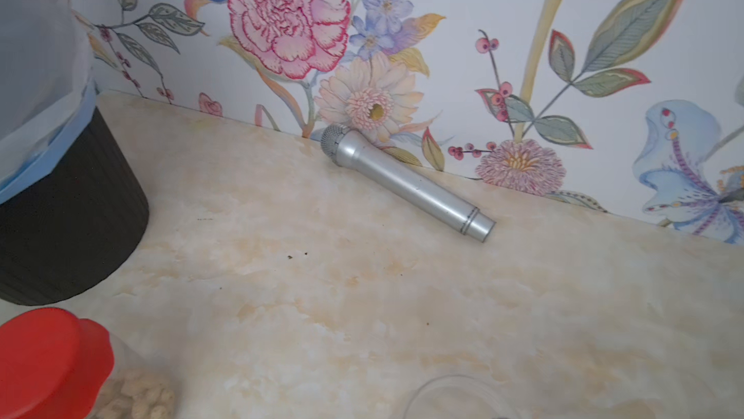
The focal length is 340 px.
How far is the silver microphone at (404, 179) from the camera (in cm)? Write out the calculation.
Actual span ~ 22.9 cm
Edges: (322, 134), (492, 228)
Span in pixels = sqrt((492 - 322)**2 + (228 - 134)**2) = 194 px
Depth = focal length * actual span / span in pixels = 340 * 22.9 / 194 = 40.1 cm
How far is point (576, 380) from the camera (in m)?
0.295
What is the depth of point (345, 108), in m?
0.439
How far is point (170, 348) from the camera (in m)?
0.335
